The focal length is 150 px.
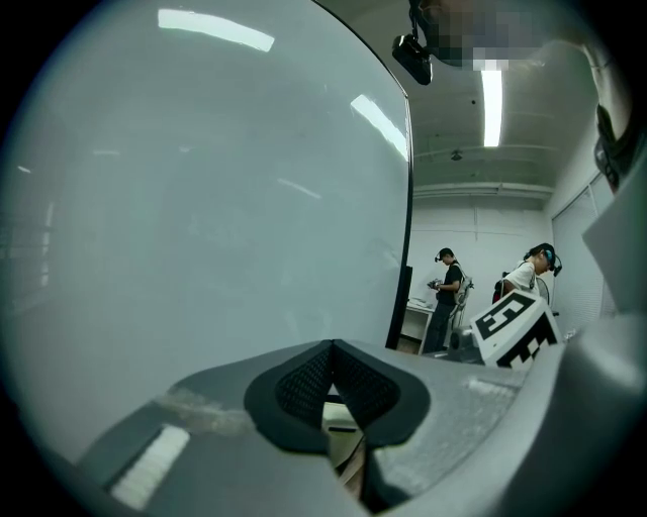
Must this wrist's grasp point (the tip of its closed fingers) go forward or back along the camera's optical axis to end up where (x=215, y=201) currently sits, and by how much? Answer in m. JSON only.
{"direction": "back", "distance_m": 0.020}

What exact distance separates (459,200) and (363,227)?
10.808 feet

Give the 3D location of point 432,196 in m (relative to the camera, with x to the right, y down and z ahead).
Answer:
(2.057, -1.256, 2.470)

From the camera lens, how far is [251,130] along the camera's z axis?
0.315 feet

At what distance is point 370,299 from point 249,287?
17.7 centimetres

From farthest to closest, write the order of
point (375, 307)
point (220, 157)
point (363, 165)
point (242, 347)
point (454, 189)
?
point (454, 189)
point (375, 307)
point (363, 165)
point (242, 347)
point (220, 157)

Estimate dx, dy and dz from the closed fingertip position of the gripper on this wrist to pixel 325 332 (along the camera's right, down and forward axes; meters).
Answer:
(-0.009, 0.031, 0.059)

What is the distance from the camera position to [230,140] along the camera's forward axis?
8.8 cm

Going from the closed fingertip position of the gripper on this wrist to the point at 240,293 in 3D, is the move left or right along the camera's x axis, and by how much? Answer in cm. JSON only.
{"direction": "left", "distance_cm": 7.3}

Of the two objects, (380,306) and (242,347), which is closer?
(242,347)

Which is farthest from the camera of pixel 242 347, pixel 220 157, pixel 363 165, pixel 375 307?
pixel 375 307

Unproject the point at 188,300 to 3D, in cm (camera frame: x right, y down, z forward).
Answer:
(-9.4, 2.7, 8.2)

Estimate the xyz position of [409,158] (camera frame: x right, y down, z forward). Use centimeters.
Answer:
(21.1, -25.9, 31.1)

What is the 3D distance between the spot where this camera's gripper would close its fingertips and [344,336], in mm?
97

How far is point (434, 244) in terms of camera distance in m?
2.451

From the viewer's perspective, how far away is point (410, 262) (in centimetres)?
270.0

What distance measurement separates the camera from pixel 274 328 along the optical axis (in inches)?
5.02

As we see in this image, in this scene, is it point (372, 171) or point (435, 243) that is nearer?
point (372, 171)

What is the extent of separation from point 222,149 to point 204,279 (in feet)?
0.315

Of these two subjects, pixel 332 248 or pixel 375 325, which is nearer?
pixel 332 248

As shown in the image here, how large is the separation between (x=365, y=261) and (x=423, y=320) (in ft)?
8.958

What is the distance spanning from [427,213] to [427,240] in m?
0.547

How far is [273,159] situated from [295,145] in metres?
0.030

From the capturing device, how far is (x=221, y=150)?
0.086m

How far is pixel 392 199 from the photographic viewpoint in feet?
0.831

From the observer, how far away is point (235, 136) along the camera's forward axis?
0.089m

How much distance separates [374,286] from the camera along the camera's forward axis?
231mm
